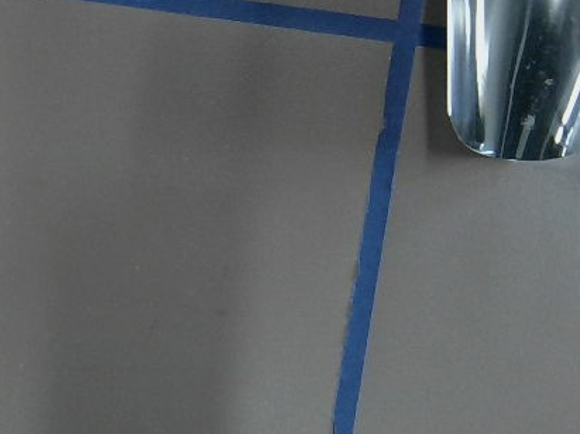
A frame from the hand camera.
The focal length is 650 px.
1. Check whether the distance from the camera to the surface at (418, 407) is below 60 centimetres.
yes
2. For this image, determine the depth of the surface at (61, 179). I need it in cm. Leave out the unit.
29.7
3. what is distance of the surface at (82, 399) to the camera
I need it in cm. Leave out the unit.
30.4
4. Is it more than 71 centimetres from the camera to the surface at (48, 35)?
no
